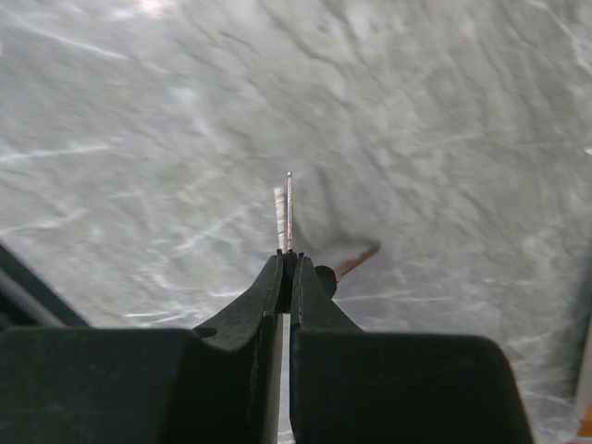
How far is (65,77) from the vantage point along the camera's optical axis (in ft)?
0.495

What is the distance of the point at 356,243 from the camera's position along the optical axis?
18.8cm

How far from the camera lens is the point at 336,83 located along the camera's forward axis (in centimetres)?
15.2

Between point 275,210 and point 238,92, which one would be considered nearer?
point 238,92

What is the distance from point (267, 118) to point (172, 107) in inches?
1.63

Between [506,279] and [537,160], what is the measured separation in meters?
0.068

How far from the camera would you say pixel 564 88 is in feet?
0.499

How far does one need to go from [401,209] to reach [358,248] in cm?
3.0

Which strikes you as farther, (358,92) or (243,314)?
(358,92)

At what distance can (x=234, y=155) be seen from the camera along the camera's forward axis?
0.546 feet

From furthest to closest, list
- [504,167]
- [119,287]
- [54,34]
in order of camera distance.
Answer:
[119,287] > [504,167] > [54,34]

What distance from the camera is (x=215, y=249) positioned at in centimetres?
19.0

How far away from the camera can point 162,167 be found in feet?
0.556

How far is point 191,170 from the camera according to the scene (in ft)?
0.557

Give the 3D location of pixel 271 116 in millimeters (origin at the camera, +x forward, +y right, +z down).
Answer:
(158, -14, -45)

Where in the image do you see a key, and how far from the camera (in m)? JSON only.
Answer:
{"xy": [286, 211], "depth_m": 0.179}

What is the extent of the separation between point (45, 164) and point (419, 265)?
19.1 cm

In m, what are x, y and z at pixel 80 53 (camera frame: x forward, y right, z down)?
(0.147, -0.091, -0.068)
